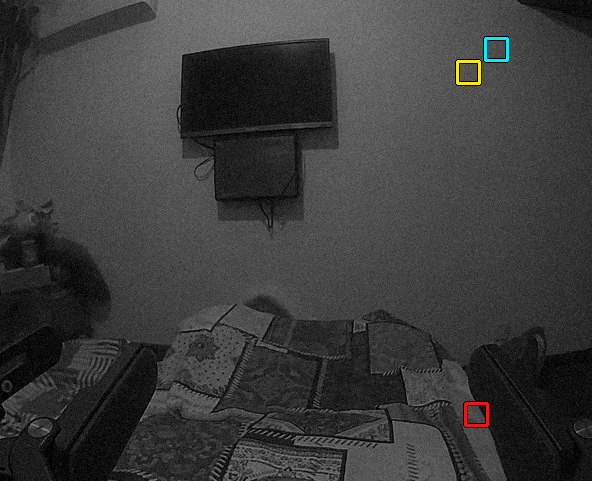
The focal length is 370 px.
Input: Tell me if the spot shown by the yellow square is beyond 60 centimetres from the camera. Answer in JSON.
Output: {"estimate": true}
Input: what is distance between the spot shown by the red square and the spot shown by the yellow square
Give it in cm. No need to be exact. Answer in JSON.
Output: {"estimate_cm": 155}
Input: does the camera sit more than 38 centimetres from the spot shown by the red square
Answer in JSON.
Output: {"estimate": true}
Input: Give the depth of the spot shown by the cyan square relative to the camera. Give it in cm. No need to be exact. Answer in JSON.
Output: {"estimate_cm": 153}
